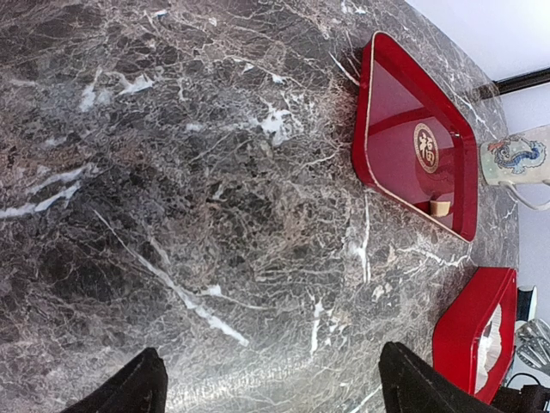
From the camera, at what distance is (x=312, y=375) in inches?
7.53

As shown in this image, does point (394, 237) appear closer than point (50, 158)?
No

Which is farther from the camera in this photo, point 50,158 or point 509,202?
point 509,202

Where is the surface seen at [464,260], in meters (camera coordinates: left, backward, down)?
(-0.264, -0.331, 0.070)

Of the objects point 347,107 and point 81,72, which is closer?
point 81,72

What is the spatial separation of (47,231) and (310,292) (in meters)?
0.165

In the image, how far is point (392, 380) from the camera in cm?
8.0

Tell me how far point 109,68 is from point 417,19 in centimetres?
41.4

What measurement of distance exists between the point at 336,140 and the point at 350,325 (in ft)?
0.471

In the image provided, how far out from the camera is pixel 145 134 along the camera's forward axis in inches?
5.77

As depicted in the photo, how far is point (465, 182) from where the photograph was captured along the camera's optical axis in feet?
1.100

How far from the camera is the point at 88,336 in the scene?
122 millimetres

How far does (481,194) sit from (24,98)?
0.543 meters

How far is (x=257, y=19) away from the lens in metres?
0.188

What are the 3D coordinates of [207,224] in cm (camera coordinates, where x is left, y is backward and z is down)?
(3.3, -16.2, 1.0)

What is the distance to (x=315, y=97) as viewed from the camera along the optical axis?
21.0 cm

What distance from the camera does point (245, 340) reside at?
0.168 m

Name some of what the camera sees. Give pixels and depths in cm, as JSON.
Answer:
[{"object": "dark red tray", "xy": [412, 104], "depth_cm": 28.2}]
